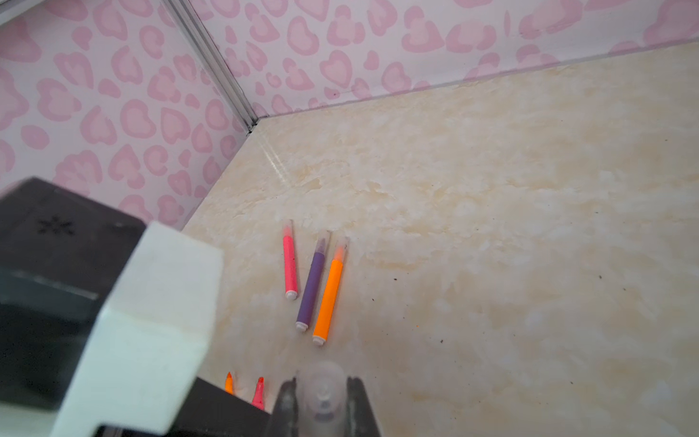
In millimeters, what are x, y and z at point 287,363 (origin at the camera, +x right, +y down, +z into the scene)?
(-71, 152, 357)

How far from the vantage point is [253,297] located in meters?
0.433

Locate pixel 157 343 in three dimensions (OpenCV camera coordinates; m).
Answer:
(-0.034, 0.021, 0.053)

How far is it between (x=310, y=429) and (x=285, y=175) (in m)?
0.536

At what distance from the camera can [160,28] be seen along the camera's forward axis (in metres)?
0.635

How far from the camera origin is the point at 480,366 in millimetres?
296

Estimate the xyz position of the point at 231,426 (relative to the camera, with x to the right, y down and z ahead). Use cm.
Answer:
(-4.4, 7.1, 11.4)

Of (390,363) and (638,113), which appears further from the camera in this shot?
(638,113)

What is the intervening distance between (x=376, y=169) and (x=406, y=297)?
215 mm

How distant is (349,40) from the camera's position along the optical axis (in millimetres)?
614

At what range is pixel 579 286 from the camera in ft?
1.018

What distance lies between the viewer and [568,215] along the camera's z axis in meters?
0.355

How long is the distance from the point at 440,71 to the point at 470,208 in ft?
1.029

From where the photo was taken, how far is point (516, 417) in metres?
0.266

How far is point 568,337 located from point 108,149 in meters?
0.725

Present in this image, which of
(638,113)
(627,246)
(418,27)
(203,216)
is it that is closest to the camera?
(627,246)

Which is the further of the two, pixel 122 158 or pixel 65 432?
pixel 122 158

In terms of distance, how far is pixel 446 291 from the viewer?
1.142 ft

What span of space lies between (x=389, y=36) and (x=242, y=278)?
0.469 meters

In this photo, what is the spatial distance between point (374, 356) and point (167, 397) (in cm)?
29.5

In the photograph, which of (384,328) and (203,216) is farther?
(203,216)

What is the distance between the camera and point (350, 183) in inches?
20.15

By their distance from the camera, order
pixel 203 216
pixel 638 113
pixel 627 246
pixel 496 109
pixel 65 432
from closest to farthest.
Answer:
pixel 65 432
pixel 627 246
pixel 638 113
pixel 496 109
pixel 203 216
